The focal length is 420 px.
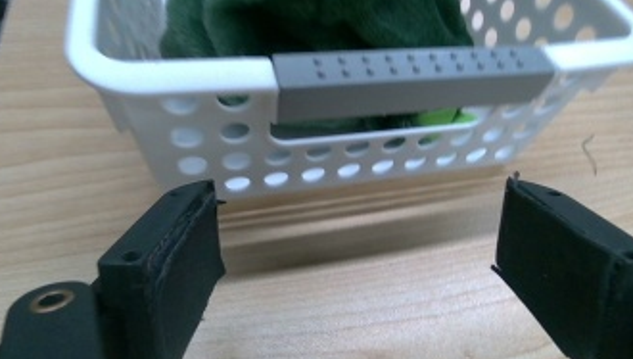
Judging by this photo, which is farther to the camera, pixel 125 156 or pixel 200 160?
pixel 125 156

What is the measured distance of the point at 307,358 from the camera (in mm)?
135

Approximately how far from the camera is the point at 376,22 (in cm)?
14.9

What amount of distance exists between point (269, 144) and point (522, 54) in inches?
3.12

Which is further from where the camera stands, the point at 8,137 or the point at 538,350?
the point at 8,137

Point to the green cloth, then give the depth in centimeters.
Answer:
[313,0], 13.0 centimeters

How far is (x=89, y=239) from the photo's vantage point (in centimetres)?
14.9

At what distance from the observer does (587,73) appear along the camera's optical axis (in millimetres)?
134

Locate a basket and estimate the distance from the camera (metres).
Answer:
(131, 87), 0.093 metres

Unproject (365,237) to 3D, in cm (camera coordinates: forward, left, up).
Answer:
(16.4, -1.9, -2.3)

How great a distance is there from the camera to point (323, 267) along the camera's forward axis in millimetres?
154

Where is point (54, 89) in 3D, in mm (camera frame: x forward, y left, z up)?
(188, 119, 41)

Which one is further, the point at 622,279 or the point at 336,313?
the point at 336,313

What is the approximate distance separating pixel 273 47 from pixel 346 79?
0.170 ft

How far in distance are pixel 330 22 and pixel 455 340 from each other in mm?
116

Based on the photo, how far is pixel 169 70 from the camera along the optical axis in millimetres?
96

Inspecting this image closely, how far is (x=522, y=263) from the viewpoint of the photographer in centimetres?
9.2

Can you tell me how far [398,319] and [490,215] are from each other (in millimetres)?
64

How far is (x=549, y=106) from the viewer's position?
152mm
